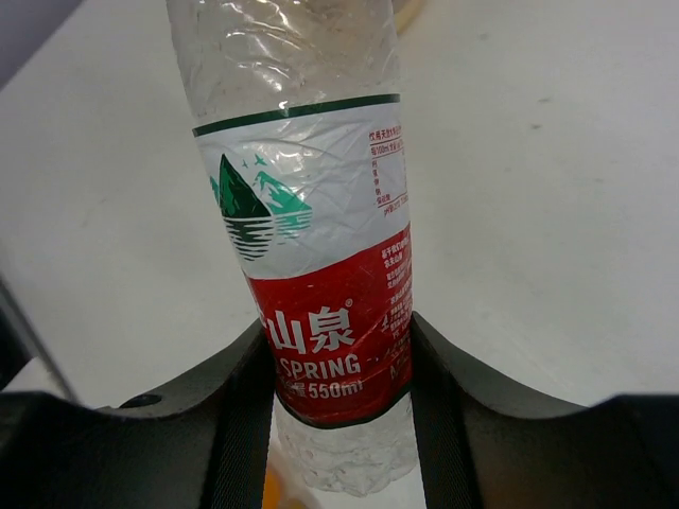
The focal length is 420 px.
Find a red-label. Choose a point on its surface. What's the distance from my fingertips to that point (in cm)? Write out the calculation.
Where the fingertips would meet: at (344, 311), depth ≈ 14.9 cm
Red-label: at (335, 320), depth ≈ 10.8 cm
Ahead = object depth − fingertip depth = 10.8 − 14.9 = -4.1 cm
Right of the fingertips ≈ -0.2 cm
Down from the fingertips ≈ -0.3 cm
Straight-line distance = √(ahead² + right² + down²) = √((-4.1)² + (-0.2)² + (-0.3)²) = 4.1 cm
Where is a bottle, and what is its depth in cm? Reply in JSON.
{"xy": [291, 80], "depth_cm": 9.0}
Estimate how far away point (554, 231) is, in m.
0.34
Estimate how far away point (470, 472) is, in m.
0.07
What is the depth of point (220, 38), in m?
0.09
